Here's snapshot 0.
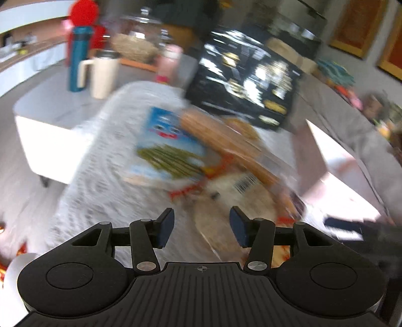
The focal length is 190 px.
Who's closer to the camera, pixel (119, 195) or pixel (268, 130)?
pixel (119, 195)

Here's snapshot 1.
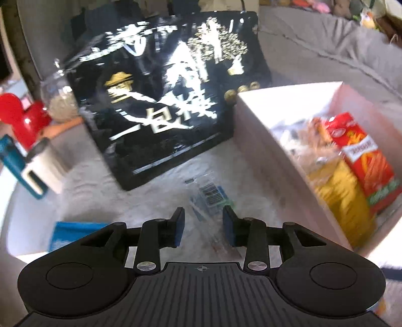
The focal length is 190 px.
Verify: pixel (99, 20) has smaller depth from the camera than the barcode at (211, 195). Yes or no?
no

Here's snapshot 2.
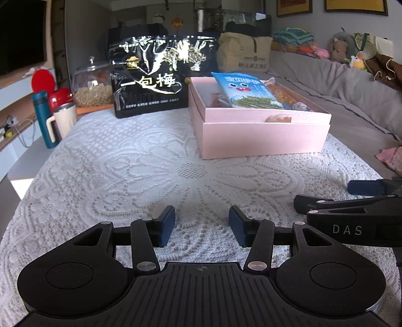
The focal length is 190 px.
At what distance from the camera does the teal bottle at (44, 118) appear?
467 mm

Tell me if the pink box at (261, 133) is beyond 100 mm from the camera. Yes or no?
yes

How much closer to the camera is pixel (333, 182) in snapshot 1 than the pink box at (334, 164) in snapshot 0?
283 mm

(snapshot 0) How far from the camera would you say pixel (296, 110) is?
1091 mm

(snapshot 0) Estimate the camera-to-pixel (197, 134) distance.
233 mm

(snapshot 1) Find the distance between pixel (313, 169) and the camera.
170 mm

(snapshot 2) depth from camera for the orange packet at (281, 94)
313 mm

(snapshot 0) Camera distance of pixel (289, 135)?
434 mm

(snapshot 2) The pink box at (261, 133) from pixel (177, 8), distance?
4757 mm

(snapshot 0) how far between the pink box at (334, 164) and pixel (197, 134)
407 mm

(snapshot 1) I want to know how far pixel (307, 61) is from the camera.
708 mm

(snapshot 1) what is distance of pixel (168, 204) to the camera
191 mm

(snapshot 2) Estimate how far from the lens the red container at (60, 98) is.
860 mm

